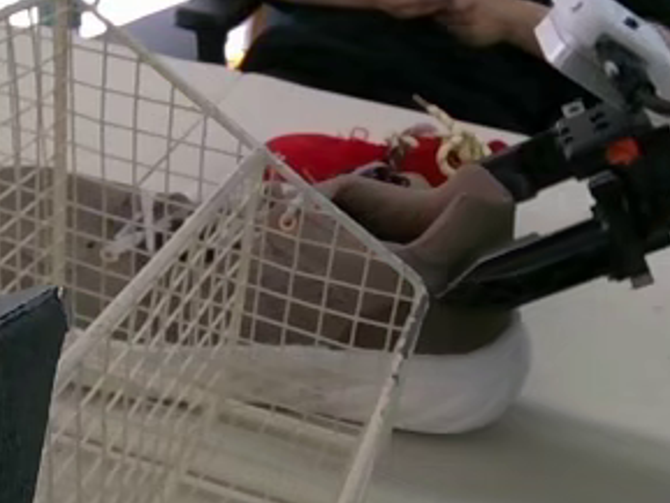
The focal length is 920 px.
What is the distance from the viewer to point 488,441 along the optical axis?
416 millimetres

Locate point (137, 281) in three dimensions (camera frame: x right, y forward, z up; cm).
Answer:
(-4.8, 22.3, -0.7)

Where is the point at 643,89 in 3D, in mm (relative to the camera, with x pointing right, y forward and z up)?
(114, 342, 60)

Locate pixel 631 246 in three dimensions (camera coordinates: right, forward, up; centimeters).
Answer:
(11.6, 36.2, 0.2)

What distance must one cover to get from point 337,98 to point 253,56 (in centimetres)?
44.4

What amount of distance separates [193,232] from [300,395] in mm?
144

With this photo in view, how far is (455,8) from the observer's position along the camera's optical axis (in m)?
1.109

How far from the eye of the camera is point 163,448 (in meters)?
0.354

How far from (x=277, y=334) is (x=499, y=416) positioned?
120 millimetres

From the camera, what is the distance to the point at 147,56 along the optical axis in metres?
0.290

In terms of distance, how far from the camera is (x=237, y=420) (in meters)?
0.399

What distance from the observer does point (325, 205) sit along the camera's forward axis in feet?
1.008

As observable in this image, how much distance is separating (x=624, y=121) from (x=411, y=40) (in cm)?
82.1

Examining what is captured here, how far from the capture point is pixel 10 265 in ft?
1.210

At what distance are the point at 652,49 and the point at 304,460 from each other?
0.213 m

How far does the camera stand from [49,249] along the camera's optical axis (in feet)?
1.222

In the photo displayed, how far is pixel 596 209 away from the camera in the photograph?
1.200ft
